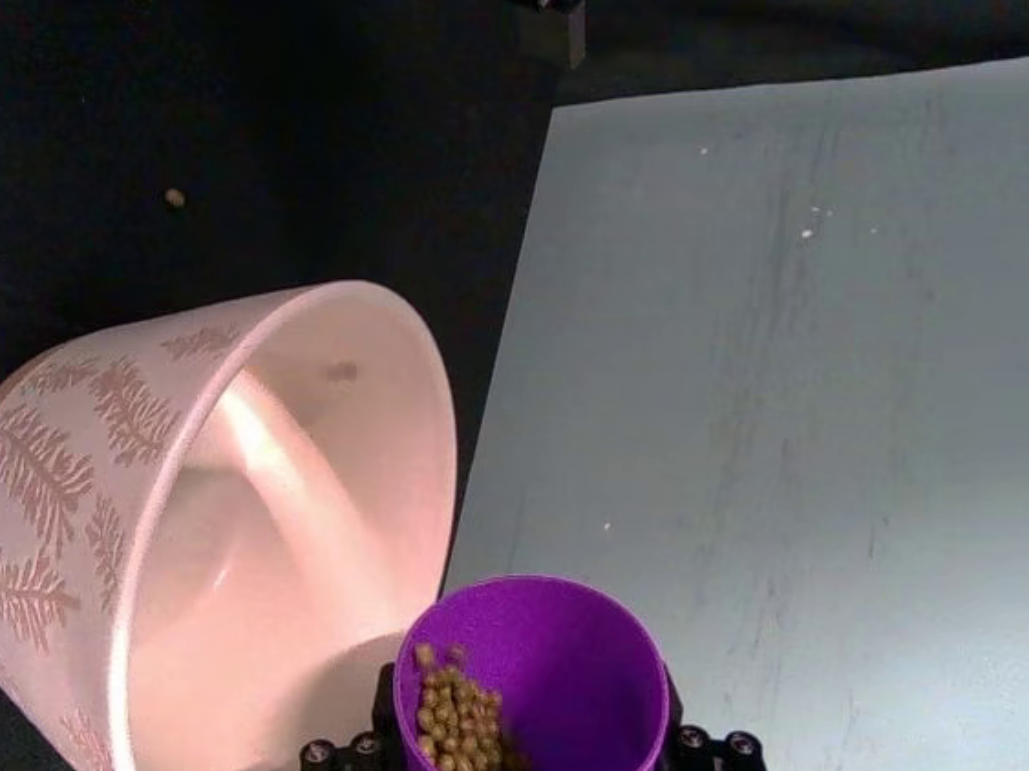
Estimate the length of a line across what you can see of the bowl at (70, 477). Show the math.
Real size ≈ 11.6 cm
Edges: (48, 739), (383, 289)
Size in the image = √((383 − 48)² + (739 − 289)²) = 561 px
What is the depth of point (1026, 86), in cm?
68.0
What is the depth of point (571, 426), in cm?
75.5
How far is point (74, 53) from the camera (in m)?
0.173
